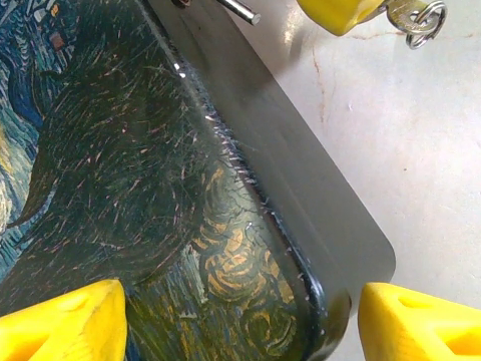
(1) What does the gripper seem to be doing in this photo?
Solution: It seems to be reaching for a dark, glossy object with a painted design.
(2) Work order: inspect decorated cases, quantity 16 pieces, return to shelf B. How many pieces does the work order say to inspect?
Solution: The work order says to inspect 16 pieces.
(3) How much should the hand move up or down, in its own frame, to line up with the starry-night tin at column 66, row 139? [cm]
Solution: Up by 3.1 cm
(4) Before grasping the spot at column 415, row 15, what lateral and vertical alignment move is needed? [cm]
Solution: Right by 4.6 cm, then up by 6.1 cm
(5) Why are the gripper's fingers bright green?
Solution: They aren't green; the gripper's fingers are yellow.
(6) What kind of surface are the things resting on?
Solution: A pale, marked flat surface
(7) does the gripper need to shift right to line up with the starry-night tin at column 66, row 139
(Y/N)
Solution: N
